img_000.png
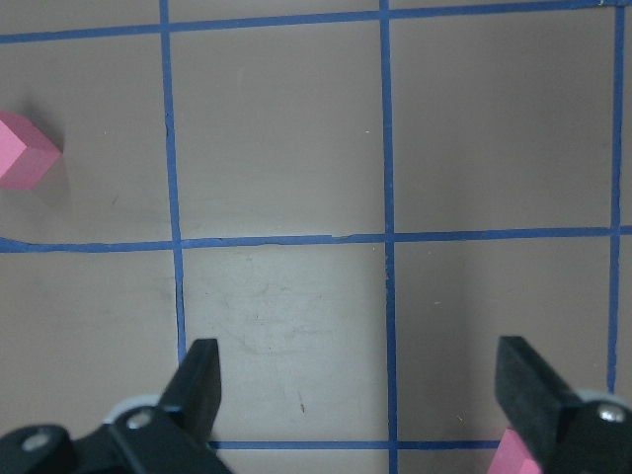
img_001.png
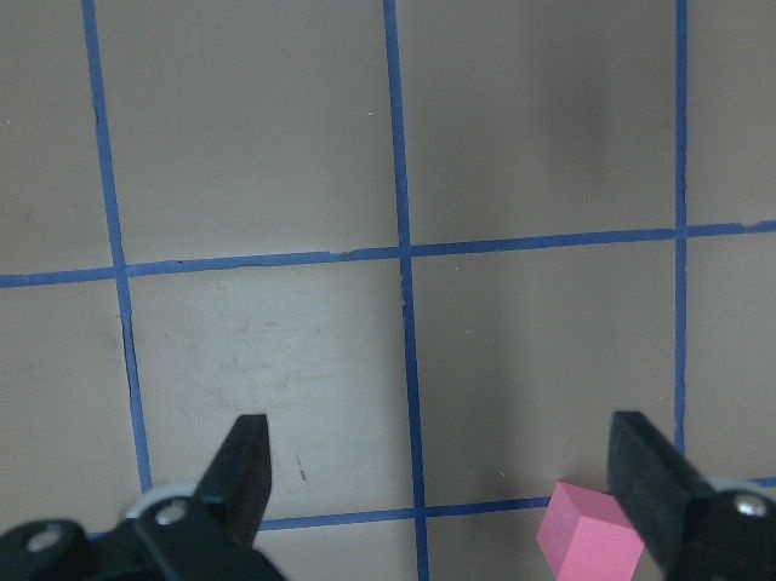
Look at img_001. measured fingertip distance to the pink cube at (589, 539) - 364 millimetres.
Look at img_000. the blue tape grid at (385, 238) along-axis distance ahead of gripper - 347 millimetres.
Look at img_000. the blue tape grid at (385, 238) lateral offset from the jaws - Right by 48 millimetres.
